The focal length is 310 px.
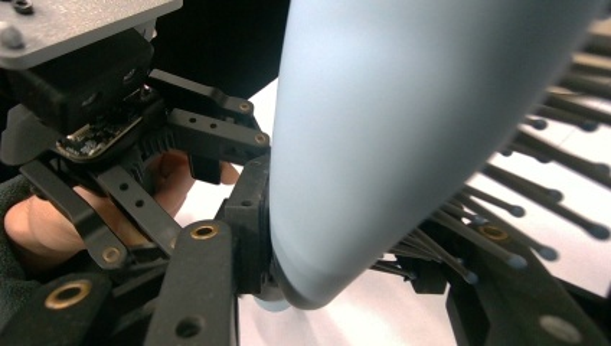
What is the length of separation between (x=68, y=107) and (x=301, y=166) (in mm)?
114

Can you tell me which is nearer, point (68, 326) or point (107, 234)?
point (68, 326)

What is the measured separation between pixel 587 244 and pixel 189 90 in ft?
0.746

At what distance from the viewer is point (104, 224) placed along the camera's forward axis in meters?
0.123

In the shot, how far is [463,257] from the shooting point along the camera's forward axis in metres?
0.069

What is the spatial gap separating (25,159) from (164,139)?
0.055 m

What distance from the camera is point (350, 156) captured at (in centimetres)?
4.8

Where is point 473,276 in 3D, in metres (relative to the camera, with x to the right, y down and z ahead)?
(0.034, 0.021, 0.064)

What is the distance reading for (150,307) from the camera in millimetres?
63

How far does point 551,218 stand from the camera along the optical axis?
18.3cm

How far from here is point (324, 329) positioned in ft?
0.649

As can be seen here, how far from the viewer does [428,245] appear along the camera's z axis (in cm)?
7.1

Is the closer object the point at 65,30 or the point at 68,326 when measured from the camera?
the point at 68,326

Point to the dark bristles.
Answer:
(533, 195)

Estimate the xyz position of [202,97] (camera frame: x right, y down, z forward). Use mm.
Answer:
(-55, -41, 168)

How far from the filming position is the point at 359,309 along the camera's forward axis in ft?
0.647

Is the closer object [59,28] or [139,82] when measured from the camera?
[59,28]
